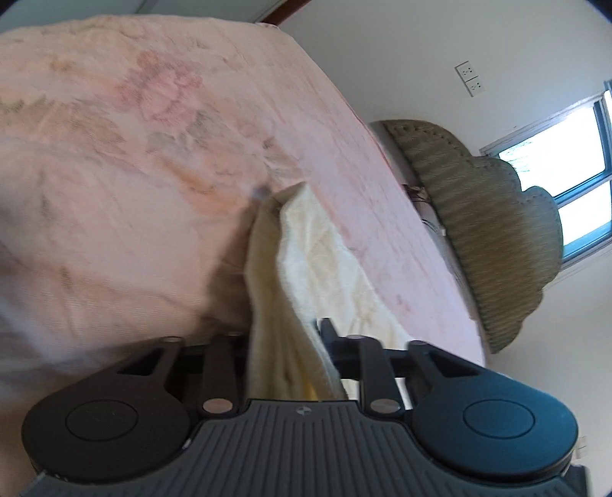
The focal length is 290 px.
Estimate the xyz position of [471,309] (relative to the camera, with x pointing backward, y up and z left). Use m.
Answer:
(-1.664, -0.345, -1.122)

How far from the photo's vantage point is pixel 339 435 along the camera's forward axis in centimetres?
5.2

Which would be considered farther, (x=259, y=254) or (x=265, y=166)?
(x=265, y=166)

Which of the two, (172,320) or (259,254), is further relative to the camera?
(259,254)

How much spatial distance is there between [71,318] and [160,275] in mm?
43

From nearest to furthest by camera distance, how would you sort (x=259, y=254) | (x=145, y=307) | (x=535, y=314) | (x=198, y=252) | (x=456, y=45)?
(x=145, y=307) → (x=198, y=252) → (x=259, y=254) → (x=456, y=45) → (x=535, y=314)

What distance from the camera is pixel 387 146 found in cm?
132.0

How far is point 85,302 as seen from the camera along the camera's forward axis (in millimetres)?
79

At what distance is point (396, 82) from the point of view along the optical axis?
1123 mm

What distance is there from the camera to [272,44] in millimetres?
320

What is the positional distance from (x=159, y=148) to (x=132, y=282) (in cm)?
7.0

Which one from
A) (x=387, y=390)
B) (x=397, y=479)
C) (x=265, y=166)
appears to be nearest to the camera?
(x=397, y=479)

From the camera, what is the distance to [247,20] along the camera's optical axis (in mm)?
916

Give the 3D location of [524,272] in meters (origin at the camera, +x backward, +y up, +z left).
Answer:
(-1.481, -0.093, -1.455)

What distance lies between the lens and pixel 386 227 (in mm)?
414

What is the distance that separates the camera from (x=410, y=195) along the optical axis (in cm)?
130.0

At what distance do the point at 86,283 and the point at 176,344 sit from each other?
41 mm

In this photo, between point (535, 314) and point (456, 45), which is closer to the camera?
point (456, 45)

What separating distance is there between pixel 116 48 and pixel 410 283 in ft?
1.47

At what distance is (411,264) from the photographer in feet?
1.51

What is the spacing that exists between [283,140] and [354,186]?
0.485 ft

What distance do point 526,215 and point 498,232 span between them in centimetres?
21.2

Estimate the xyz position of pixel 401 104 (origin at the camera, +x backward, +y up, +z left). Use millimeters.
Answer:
(-1182, 738, -470)
